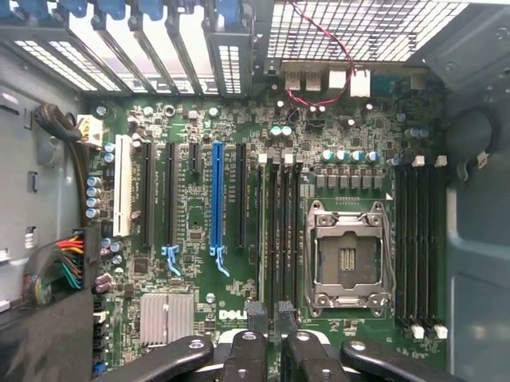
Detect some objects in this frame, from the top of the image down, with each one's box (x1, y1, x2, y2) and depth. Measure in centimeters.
1. thin red cable: [287, 0, 355, 106], 17.7 cm
2. green motherboard: [101, 77, 446, 369], 28.1 cm
3. black cable: [33, 104, 88, 226], 21.6 cm
4. white PCI slot: [112, 134, 132, 236], 26.5 cm
5. blue PCIe slot: [210, 142, 230, 277], 27.0 cm
6. black memory slot: [140, 142, 155, 247], 27.1 cm
7. black memory slot: [235, 143, 247, 248], 27.7 cm
8. black memory slot: [163, 143, 178, 246], 27.2 cm
9. black memory slot: [266, 159, 279, 320], 27.7 cm
10. black memory slot: [278, 166, 291, 301], 27.8 cm
11. black memory slot: [416, 166, 430, 325], 28.1 cm
12. black memory slot: [395, 166, 407, 325], 28.2 cm
13. black memory slot: [255, 167, 265, 301], 27.8 cm
14. black memory slot: [428, 168, 446, 322], 28.4 cm
15. black memory slot: [406, 170, 418, 318], 28.3 cm
16. multicolored wire bundle: [57, 236, 84, 290], 24.4 cm
17. multicolored wire bundle: [23, 274, 52, 306], 20.5 cm

